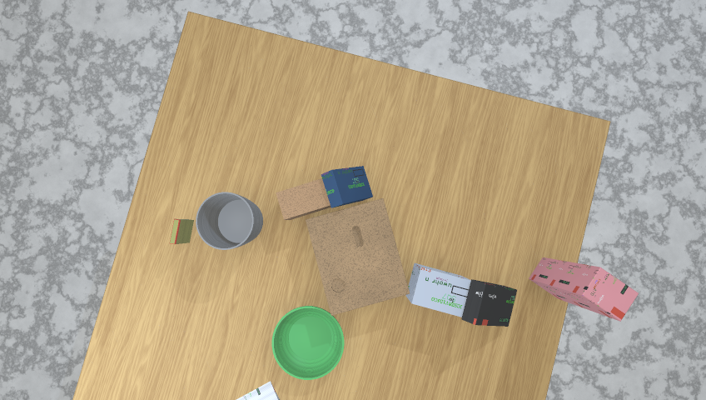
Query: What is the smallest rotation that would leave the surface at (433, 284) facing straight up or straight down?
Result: 0°
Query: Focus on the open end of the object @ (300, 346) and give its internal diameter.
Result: 103 mm
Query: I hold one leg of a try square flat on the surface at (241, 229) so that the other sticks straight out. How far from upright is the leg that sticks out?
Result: 0°
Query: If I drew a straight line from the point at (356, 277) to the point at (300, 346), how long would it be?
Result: 155 mm
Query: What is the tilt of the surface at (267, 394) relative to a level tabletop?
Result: 15°
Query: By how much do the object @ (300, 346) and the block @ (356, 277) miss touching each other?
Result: 4 mm
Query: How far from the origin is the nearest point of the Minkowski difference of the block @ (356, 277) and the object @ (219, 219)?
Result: 70 mm
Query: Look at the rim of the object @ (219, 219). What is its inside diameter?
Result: 77 mm
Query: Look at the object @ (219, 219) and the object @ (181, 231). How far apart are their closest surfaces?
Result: 36 mm
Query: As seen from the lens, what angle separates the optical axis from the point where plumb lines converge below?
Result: 3°
